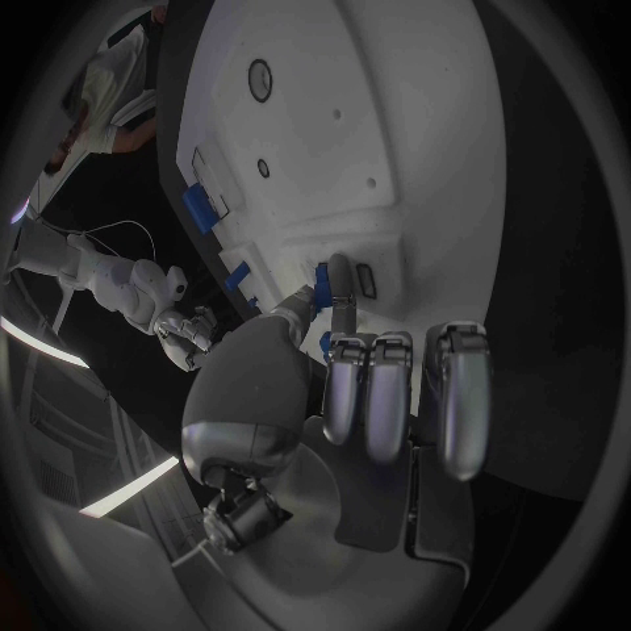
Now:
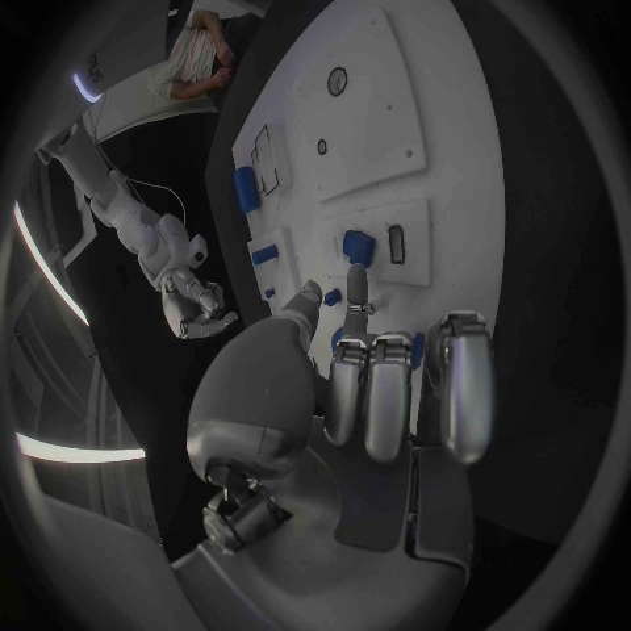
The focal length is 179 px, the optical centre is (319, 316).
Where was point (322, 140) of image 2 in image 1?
[261, 159]
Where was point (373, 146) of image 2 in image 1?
[325, 169]
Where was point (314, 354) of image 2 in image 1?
[308, 346]
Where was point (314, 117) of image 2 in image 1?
[245, 130]
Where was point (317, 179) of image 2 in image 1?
[268, 203]
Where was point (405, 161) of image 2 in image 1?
[368, 192]
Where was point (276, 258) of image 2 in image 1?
[250, 274]
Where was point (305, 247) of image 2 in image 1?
[275, 263]
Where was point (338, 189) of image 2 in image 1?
[293, 217]
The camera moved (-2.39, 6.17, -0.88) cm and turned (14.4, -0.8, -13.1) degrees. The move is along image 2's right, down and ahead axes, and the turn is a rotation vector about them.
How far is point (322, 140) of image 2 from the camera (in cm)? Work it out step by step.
Same point in image 1: (261, 159)
Lens distortion: too large to triangulate
Depth ≈ 13.3 cm
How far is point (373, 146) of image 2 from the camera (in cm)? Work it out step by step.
Same point in image 1: (325, 169)
Lens distortion: too large to triangulate
Depth ≈ 10.5 cm
